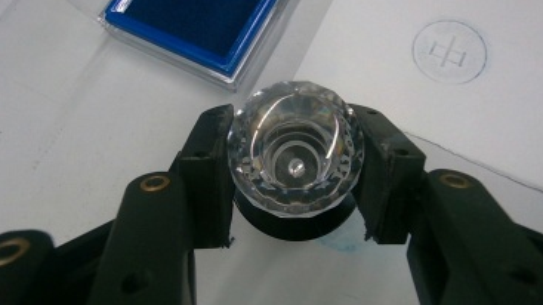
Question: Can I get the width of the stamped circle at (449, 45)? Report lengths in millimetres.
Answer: 39

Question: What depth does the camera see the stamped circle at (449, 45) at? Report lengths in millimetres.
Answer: 176

